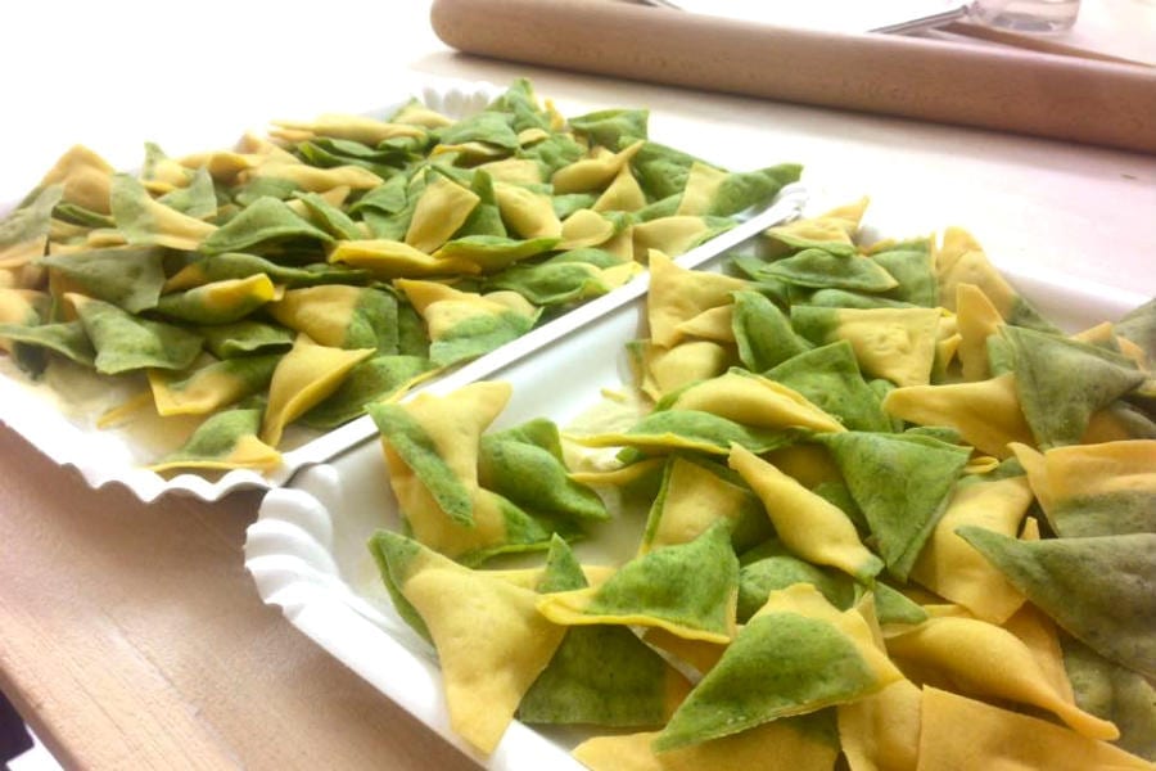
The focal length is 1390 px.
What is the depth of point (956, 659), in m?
0.311
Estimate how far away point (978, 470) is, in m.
0.363
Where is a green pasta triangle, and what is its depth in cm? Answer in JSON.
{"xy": [781, 668], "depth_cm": 29.7}
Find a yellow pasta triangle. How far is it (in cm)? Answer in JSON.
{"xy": [990, 668], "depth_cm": 30.5}
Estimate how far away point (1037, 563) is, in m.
0.321
